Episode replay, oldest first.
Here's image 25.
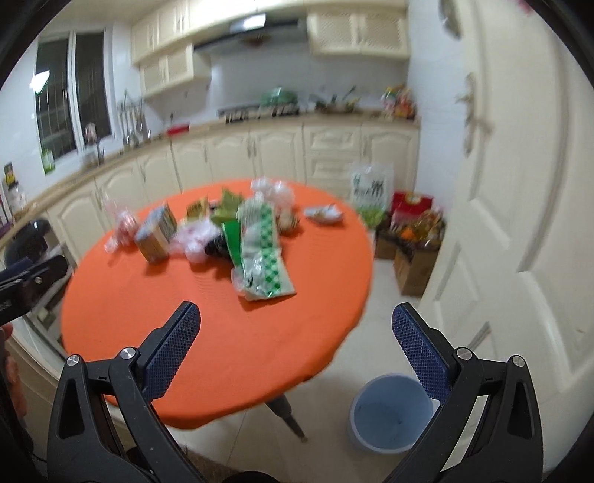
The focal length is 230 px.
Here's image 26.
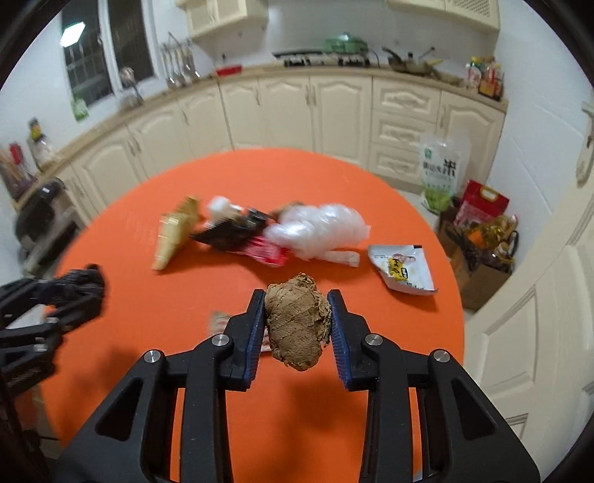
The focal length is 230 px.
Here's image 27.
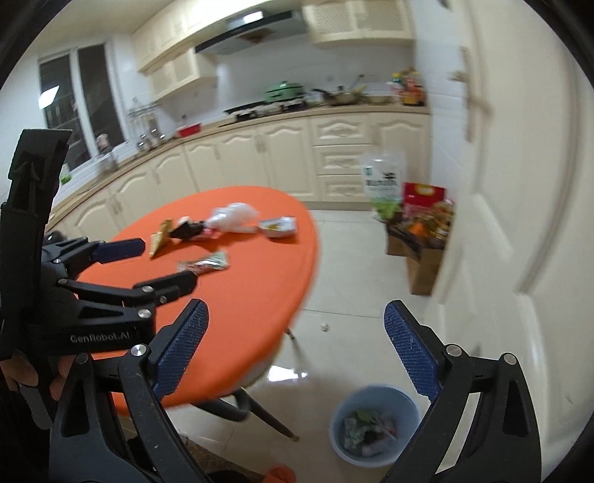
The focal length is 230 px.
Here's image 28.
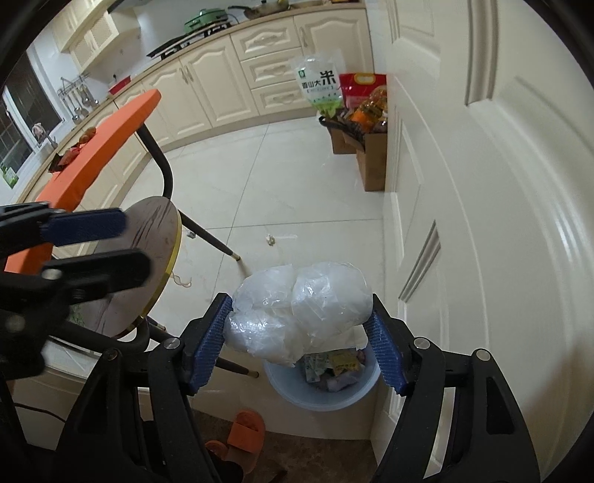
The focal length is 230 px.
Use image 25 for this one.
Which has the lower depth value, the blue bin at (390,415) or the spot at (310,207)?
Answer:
spot at (310,207)
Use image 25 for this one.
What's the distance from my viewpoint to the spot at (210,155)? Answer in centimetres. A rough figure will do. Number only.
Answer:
171
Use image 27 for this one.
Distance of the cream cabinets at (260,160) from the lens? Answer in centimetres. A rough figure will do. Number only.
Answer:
171
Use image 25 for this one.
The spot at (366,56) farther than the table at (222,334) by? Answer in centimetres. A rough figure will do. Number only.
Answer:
121
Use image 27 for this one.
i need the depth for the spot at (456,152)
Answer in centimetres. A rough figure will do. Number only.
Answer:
78
